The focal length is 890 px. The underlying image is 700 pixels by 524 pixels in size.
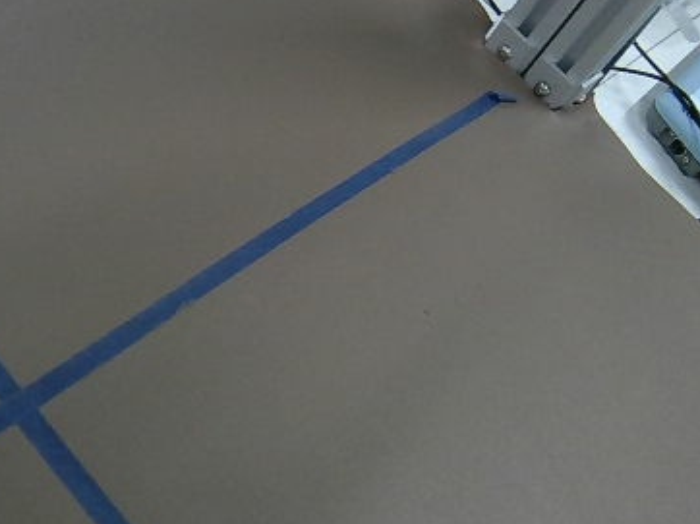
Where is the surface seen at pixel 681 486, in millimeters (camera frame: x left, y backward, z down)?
(-157, -444, 107)

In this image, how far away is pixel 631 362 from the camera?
477 millimetres

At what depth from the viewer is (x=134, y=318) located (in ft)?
1.210

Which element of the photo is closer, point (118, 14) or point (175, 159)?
point (175, 159)

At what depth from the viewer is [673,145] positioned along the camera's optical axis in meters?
0.779

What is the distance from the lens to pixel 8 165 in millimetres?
384

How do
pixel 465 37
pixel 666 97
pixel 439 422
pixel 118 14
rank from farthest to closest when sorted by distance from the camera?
pixel 666 97 > pixel 465 37 > pixel 118 14 > pixel 439 422

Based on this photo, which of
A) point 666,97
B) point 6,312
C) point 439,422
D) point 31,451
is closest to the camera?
point 31,451

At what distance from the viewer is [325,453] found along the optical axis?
14.65 inches

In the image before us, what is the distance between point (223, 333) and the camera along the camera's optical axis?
15.07 inches

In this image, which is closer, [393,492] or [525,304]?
[393,492]

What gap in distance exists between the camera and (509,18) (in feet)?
1.820

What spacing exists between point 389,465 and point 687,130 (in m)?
0.501

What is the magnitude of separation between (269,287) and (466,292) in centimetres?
10.7

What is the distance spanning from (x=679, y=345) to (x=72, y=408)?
32.6cm

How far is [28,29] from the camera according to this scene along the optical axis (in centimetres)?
43.1

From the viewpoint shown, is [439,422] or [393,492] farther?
[439,422]

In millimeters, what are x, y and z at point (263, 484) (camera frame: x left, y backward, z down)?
(34, -352, 89)

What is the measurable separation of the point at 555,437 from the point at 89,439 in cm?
21.7

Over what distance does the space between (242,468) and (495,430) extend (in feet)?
0.415

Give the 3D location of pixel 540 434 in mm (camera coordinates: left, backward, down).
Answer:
(-88, -426, 80)

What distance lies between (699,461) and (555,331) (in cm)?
9.2

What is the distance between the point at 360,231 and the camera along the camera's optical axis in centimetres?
44.9
